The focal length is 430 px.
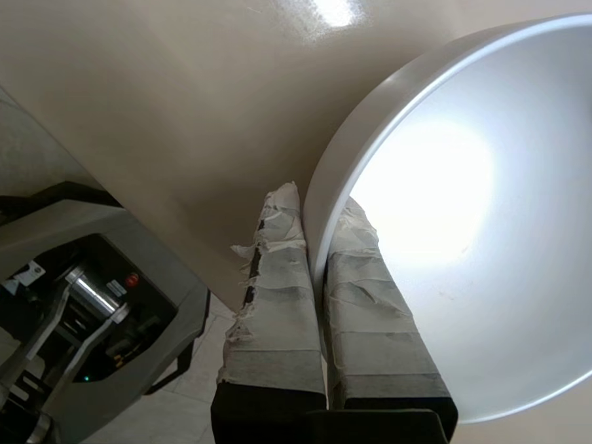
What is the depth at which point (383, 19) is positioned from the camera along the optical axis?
157 millimetres

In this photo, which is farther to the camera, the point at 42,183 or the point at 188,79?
the point at 42,183

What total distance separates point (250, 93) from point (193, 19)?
3.1 cm

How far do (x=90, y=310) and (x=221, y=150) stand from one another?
912 millimetres

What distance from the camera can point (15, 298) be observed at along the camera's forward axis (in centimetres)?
92.5

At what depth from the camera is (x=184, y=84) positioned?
0.15 metres

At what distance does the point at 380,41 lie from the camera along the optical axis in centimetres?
16.1

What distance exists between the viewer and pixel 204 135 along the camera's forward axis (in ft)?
0.53

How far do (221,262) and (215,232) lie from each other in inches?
0.57

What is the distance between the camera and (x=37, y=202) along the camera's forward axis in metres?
0.83

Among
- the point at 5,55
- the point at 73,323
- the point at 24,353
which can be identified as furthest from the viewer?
the point at 73,323

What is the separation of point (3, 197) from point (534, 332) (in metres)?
0.95

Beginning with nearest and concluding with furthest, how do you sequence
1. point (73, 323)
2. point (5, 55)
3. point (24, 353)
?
point (5, 55)
point (24, 353)
point (73, 323)

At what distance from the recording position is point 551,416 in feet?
0.92

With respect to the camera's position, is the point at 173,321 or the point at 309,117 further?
the point at 173,321

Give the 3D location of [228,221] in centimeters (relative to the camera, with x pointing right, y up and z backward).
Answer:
(-2.8, 0.0, -17.7)

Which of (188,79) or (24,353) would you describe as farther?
(24,353)

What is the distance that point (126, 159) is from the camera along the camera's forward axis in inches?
6.24

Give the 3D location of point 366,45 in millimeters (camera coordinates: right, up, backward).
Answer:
(26, 65, -160)

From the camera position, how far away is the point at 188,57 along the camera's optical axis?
0.15m

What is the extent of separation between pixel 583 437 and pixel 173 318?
2.732 feet

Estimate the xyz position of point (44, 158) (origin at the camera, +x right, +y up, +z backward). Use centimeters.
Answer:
(-60.5, 15.2, -99.7)

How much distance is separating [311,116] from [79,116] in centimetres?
8.5
